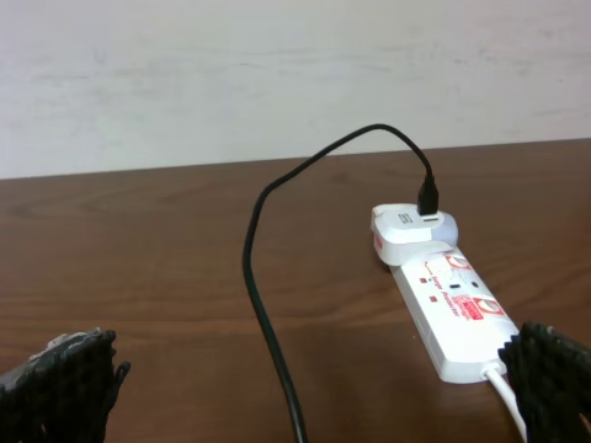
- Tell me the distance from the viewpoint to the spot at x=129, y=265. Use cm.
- The camera is 40.7 cm from the spot at x=129, y=265.
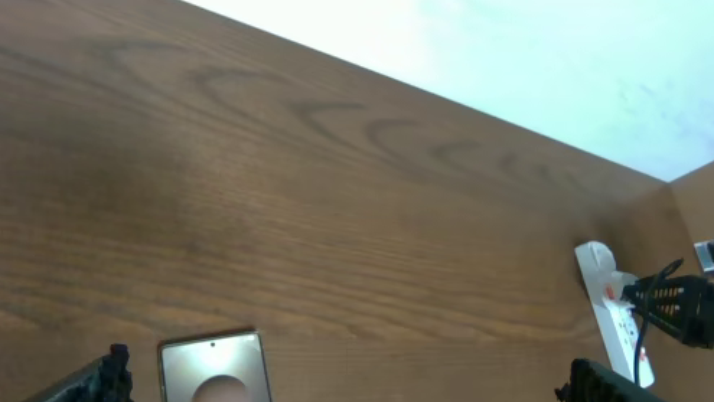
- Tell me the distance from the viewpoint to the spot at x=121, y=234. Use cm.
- The camera is 36.8 cm from the spot at x=121, y=234.
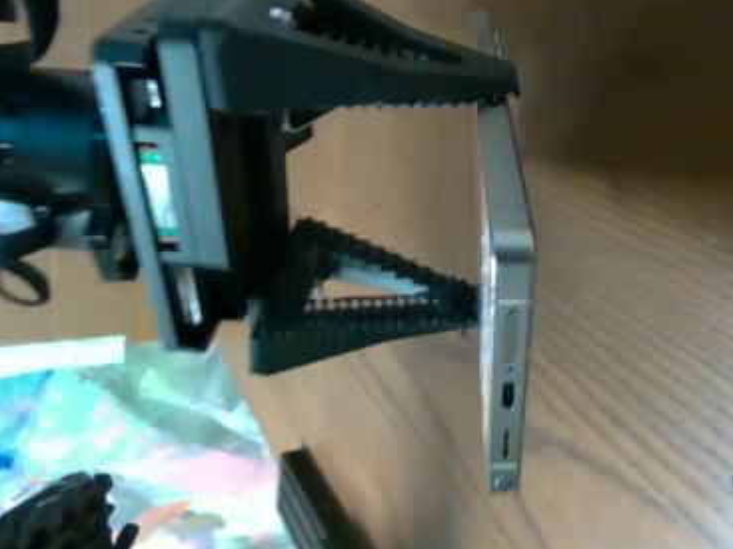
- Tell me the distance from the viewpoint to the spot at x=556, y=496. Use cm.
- The camera is 27.7 cm from the spot at x=556, y=496.
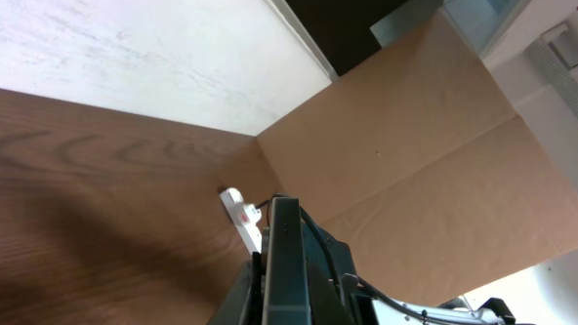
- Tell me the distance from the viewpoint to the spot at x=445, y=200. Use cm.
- The camera is 100.0 cm from the spot at x=445, y=200.
